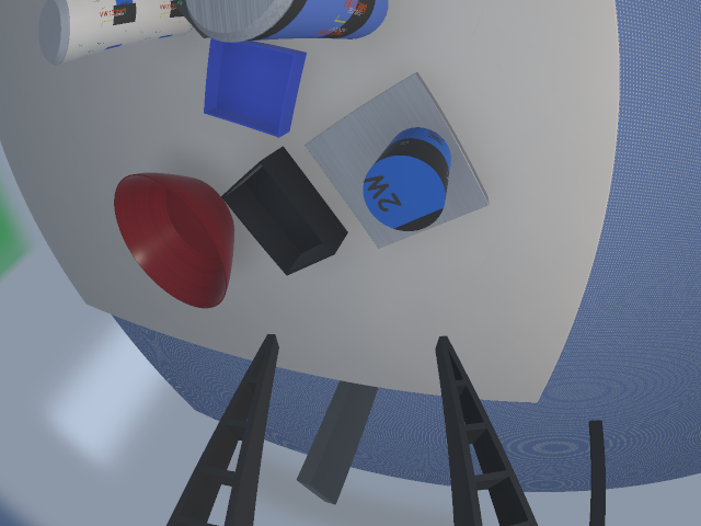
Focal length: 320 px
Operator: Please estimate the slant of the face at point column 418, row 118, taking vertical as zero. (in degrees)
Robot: 90°
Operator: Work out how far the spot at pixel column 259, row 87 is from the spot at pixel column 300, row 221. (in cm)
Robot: 13 cm
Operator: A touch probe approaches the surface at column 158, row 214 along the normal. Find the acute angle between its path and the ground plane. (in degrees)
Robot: 32°
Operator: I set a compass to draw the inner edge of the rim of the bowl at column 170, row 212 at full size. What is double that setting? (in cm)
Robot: 17 cm
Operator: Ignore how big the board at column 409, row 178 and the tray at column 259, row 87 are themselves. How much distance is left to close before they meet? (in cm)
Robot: 2 cm
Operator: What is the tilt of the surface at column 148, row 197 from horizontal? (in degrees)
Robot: 59°
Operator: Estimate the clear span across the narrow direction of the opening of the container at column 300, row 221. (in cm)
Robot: 6 cm
